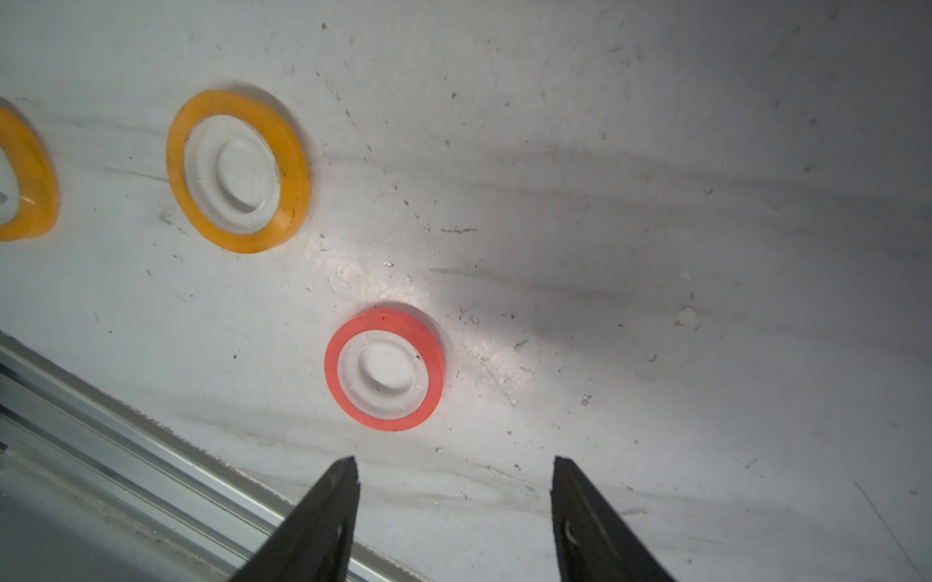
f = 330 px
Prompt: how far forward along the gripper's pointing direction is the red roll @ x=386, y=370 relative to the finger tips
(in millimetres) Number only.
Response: 52

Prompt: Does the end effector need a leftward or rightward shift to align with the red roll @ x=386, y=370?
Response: left

